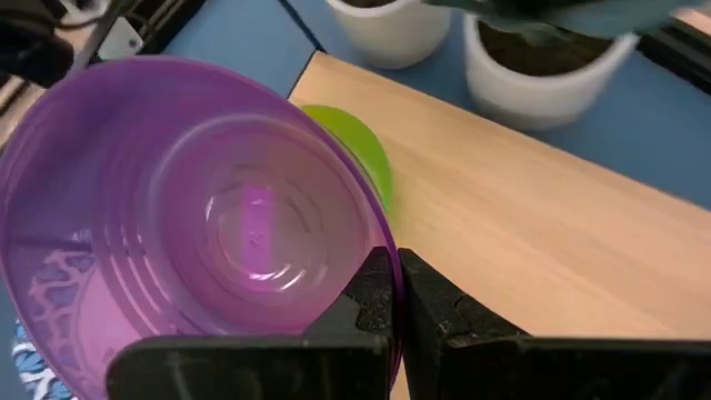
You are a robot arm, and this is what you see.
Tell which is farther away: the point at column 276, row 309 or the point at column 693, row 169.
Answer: point at column 693, row 169
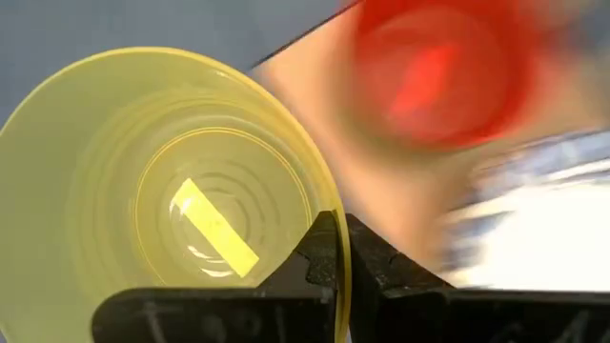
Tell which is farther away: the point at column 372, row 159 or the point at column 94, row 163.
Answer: point at column 372, row 159
